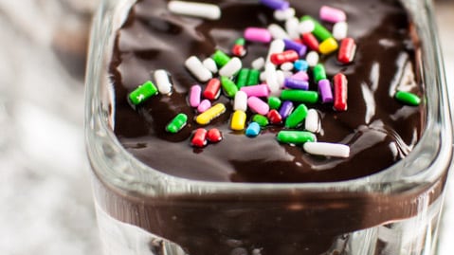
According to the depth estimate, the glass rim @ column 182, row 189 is 0.23 m from the camera.
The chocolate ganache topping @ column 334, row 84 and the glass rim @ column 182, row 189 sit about 0.03 m from each other.
